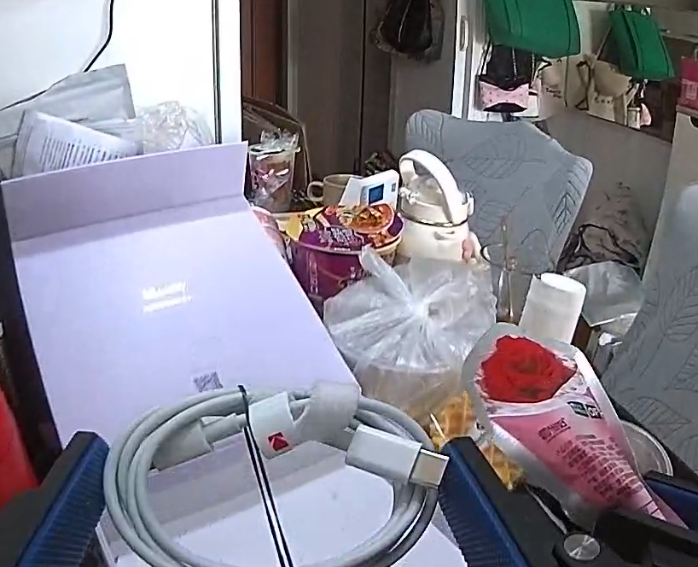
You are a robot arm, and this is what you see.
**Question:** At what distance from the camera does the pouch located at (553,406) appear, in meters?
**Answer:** roughly 0.159 m

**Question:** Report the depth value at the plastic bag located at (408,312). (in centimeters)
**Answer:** roughly 43.5 cm

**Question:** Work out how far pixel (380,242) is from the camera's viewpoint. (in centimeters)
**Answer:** roughly 56.0 cm

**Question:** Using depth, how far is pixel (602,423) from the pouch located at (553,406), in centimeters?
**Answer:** roughly 2.2 cm

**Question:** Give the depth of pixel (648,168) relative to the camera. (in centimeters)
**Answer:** roughly 191.0 cm

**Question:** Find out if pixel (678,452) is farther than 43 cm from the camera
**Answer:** yes

